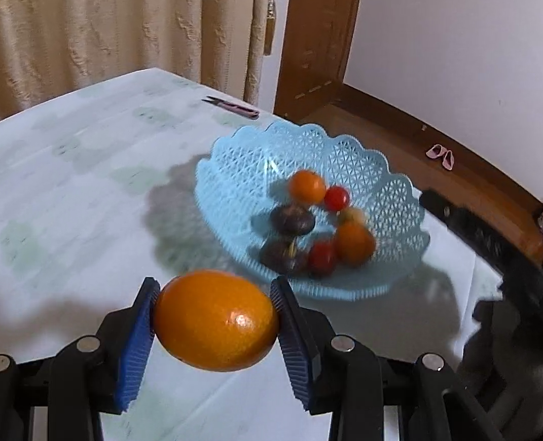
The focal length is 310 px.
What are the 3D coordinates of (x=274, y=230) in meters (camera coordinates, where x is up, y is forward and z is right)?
(-0.009, 0.297, 0.003)

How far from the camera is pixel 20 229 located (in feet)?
0.777

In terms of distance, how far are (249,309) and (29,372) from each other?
0.225 feet

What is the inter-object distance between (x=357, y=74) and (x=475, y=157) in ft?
3.895

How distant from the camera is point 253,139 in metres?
0.325

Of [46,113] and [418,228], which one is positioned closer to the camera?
[418,228]

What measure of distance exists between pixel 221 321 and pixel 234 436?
0.136 metres

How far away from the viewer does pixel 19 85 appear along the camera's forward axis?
426mm

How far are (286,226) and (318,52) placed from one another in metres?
1.886

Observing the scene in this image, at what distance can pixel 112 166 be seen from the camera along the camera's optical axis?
12.81 inches

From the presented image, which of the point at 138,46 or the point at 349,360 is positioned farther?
the point at 138,46

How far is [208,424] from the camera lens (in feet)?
0.562

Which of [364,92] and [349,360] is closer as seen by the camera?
[349,360]

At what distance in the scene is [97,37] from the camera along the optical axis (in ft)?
2.000

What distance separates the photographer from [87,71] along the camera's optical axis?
1.834ft

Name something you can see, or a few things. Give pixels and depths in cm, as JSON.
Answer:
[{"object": "light blue lattice basket", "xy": [396, 195], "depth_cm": 30.9}, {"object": "pale patterned cloth", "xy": [16, 200], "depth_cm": 26.0}, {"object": "pink clip", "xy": [234, 107], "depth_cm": 46.3}]

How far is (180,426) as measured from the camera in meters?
0.166

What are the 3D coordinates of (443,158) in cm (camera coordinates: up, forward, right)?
(45.7, 216.3, 138.0)
